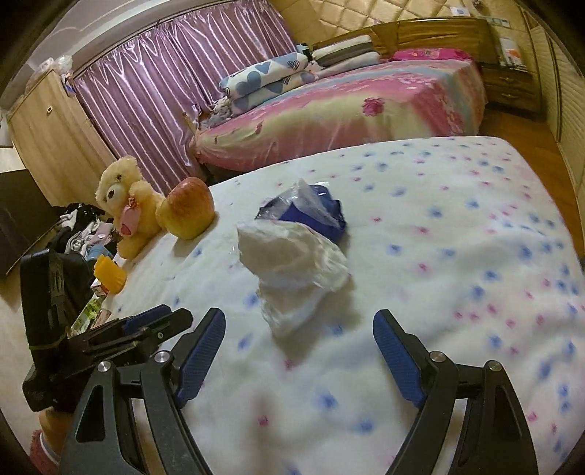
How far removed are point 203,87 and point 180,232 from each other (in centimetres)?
233.6

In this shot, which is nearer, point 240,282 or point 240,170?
point 240,282

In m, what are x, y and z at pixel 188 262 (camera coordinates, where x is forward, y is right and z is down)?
(0.271, -0.142, 0.014)

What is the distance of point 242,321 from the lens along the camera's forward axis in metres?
0.168

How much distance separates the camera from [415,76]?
0.502 m

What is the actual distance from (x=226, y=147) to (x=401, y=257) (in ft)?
4.197

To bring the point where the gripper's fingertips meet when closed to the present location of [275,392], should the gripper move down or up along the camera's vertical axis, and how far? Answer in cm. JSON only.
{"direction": "down", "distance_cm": 4.9}

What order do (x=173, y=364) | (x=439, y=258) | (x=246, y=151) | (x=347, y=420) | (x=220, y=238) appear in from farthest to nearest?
(x=246, y=151), (x=220, y=238), (x=439, y=258), (x=347, y=420), (x=173, y=364)

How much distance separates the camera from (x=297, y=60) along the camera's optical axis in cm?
120.9

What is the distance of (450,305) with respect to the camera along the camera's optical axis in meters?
0.108

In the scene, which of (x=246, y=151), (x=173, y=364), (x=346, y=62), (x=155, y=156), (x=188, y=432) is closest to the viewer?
(x=188, y=432)

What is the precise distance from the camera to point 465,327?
95 millimetres

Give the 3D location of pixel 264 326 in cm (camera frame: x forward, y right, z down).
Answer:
(15.7, -2.4, 5.4)

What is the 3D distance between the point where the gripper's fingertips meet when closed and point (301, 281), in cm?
2.0

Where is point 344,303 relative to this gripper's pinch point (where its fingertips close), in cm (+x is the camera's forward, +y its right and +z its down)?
(1.3, 3.0, -0.3)

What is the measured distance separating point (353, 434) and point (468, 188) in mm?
208

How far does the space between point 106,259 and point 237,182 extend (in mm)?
304

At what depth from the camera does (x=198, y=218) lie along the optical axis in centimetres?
29.4

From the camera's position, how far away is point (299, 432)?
95 millimetres

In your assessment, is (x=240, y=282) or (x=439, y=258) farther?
(x=240, y=282)

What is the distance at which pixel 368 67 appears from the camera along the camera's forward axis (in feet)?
3.590

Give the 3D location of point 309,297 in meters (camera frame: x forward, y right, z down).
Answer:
(0.135, 0.008, 0.028)

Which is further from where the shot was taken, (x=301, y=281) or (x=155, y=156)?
(x=155, y=156)

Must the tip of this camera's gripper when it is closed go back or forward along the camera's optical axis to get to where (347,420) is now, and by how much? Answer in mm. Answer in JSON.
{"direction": "back", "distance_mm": 38}

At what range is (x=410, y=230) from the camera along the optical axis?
15.8cm

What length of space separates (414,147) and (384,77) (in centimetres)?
58.9

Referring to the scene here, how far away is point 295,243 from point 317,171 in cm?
18.4
